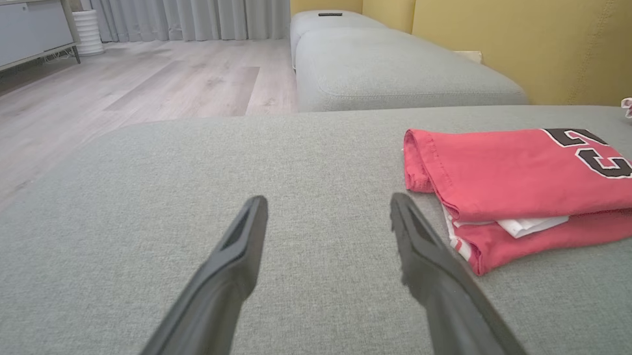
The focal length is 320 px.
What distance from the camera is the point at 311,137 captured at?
41.0 cm

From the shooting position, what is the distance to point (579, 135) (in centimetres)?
30.9

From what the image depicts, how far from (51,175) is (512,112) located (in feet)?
2.12

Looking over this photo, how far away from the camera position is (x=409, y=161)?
1.068 ft

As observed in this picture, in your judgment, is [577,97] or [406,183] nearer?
[406,183]

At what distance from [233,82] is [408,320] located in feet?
6.90

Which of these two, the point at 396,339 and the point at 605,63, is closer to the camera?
the point at 396,339

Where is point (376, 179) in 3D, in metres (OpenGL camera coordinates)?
(0.061, -0.002, -0.321)

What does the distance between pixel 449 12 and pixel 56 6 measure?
274.8 cm

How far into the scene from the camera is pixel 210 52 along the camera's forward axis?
2.96 m

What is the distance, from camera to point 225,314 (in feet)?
0.23

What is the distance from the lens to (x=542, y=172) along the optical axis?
0.891 ft

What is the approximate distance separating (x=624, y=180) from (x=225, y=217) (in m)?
0.35

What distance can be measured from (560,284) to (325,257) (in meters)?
0.17

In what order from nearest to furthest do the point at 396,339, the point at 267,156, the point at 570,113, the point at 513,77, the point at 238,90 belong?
the point at 396,339 → the point at 267,156 → the point at 570,113 → the point at 513,77 → the point at 238,90

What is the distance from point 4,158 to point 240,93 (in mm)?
1087

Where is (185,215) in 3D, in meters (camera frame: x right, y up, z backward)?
(-0.116, -0.034, -0.286)

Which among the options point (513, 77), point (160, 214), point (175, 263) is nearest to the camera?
point (175, 263)

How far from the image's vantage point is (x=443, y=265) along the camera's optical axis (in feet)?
0.24

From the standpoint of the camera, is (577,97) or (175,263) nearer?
(175,263)

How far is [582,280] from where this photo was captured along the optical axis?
8.77 inches

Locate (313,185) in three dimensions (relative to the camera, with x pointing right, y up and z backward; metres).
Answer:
(-0.002, -0.008, -0.318)

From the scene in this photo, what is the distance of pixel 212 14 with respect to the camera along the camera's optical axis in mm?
3501
